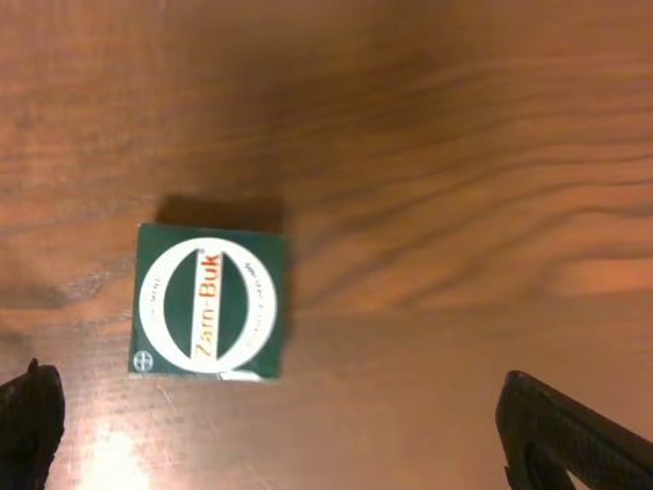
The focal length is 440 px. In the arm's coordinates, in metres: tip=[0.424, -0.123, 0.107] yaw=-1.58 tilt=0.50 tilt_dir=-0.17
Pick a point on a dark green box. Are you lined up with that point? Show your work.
Dark green box: at (208, 312)
Where the gripper would land: (260, 341)
Error right in the picture ≈ -0.022 m
Error up in the picture ≈ 0.013 m
Picture right, in the arm's axes = (cos(yaw), sin(yaw)) = (cos(-1.58), sin(-1.58)) = (-0.009, -1.000)
Picture up, in the arm's axes = (-sin(yaw), cos(yaw)) = (1.000, -0.009)
Move = error right × picture right + error up × picture up = -0.022 × (-0.009, -1.000) + 0.013 × (1.000, -0.009) = (0.013, 0.022) m
Goal = tip + move = (0.424, -0.123) + (0.013, 0.022) = (0.437, -0.101) m
Distance to move = √(0.013² + 0.022²) = 0.026 m
Lined up (within 0.02 m)? 0.026 ≥ 0.02, so no
